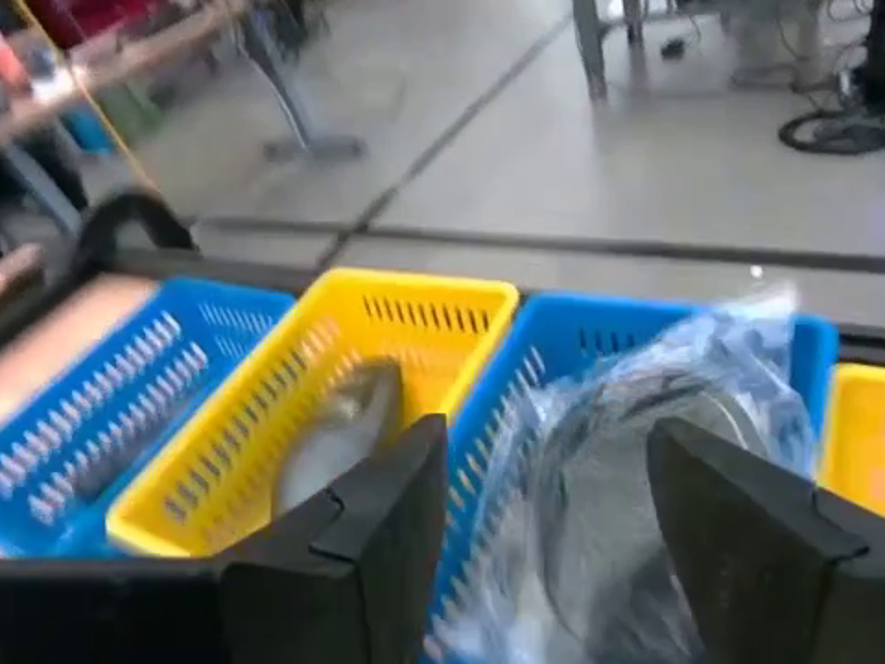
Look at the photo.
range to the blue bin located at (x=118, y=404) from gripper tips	30cm
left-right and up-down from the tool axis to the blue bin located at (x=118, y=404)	21cm left; 9cm down
